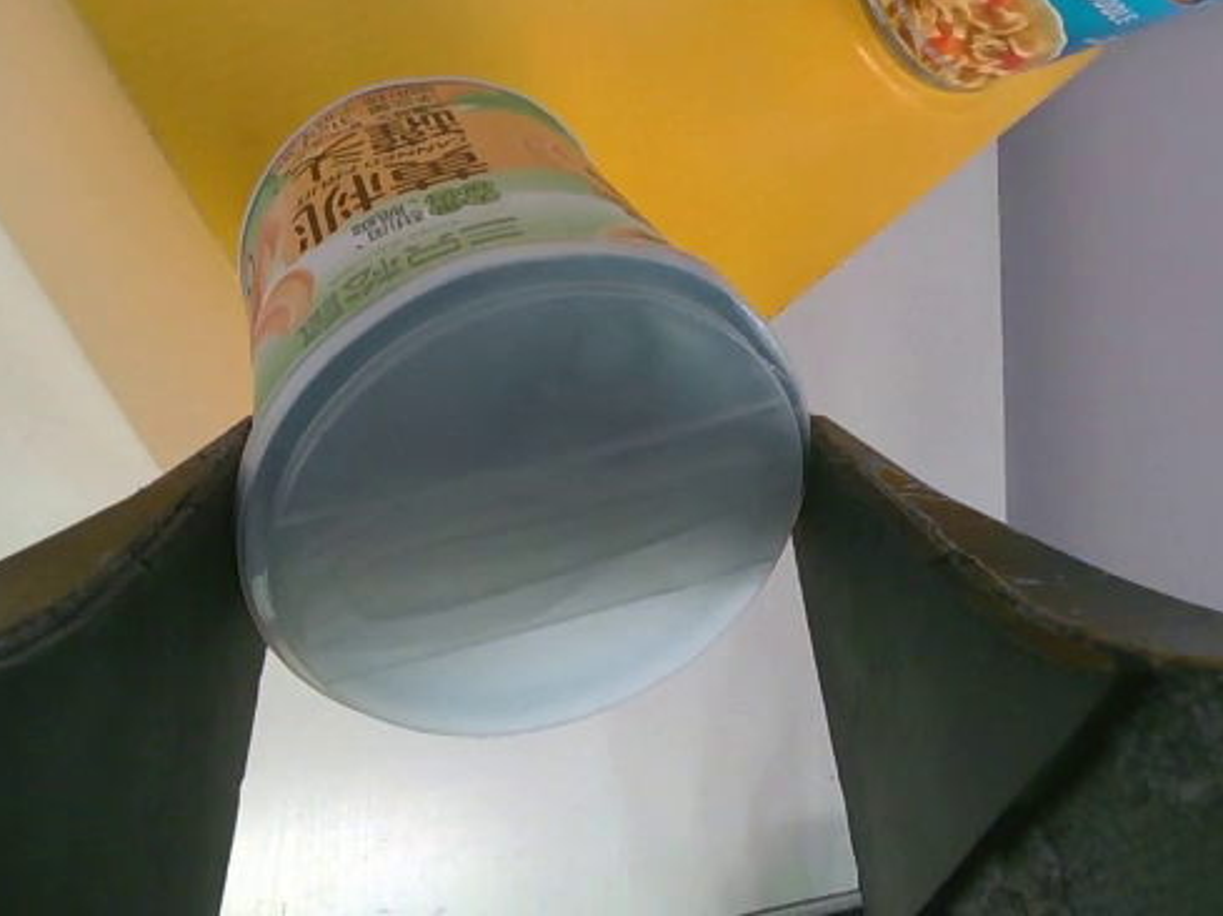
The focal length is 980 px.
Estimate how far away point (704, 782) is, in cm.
66.8
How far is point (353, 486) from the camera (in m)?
0.113
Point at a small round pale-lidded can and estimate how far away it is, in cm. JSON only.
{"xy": [498, 466], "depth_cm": 11.8}
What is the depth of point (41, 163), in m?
0.321
